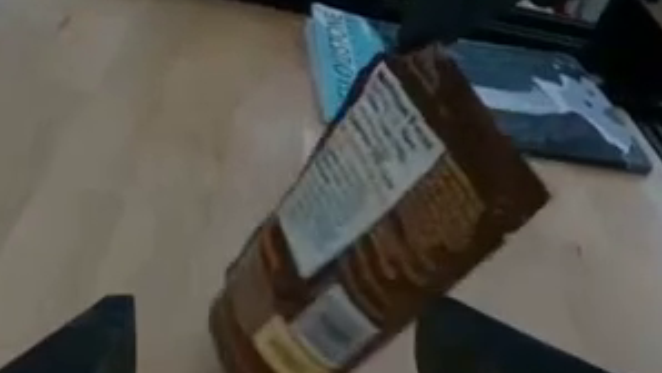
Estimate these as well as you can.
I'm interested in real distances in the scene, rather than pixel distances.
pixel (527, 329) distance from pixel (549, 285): 4 cm.
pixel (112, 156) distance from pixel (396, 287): 21 cm.
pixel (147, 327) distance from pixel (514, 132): 30 cm.
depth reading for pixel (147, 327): 28 cm.
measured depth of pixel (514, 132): 49 cm.
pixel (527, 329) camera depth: 34 cm.
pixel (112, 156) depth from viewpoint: 36 cm.
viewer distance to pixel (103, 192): 34 cm.
